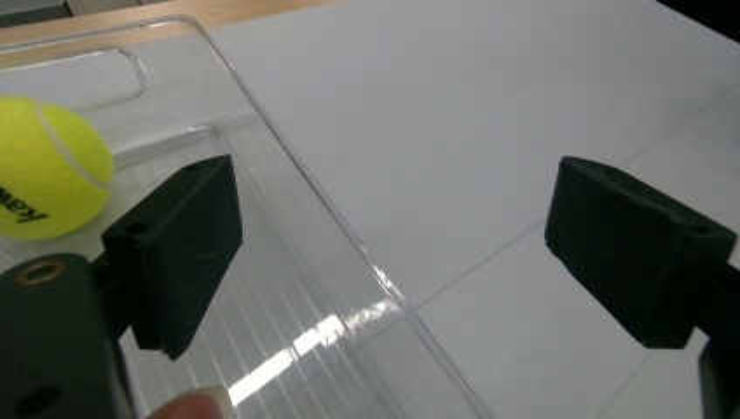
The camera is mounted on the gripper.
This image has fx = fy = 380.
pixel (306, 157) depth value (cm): 25.2
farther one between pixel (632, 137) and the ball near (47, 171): pixel (632, 137)
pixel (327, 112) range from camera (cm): 28.3
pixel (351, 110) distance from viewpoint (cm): 28.8
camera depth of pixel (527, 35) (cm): 40.1
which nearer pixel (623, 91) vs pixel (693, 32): pixel (623, 91)
